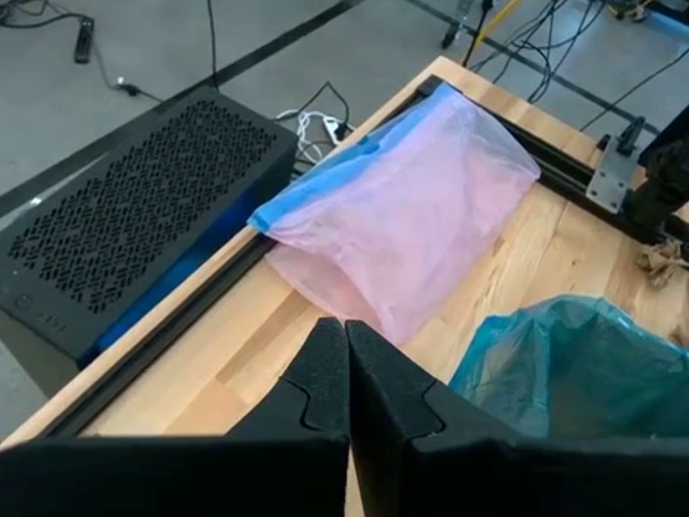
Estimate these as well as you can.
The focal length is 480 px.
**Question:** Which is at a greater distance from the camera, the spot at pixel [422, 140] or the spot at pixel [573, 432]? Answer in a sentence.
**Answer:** Seen from the camera, of the spot at pixel [422, 140] and the spot at pixel [573, 432] the further one is the spot at pixel [422, 140].

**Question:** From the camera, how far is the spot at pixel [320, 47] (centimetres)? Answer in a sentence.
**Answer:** The spot at pixel [320, 47] sits 228.6 cm from the camera.

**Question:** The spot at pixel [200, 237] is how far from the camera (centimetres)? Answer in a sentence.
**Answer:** The spot at pixel [200, 237] sits 77.7 cm from the camera.

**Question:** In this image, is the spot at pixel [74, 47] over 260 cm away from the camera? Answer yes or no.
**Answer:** No

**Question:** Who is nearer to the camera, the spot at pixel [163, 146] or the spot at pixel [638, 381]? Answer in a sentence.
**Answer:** Comparing how far the spot at pixel [163, 146] and the spot at pixel [638, 381] are from the camera, the nearer is the spot at pixel [638, 381].

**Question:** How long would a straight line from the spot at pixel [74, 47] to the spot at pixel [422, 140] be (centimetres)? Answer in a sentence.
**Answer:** distance from the spot at pixel [74, 47] to the spot at pixel [422, 140] is roughly 184.1 cm

